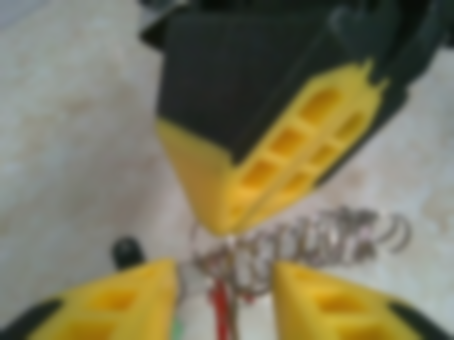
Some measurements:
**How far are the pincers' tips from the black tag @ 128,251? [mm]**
163 millimetres

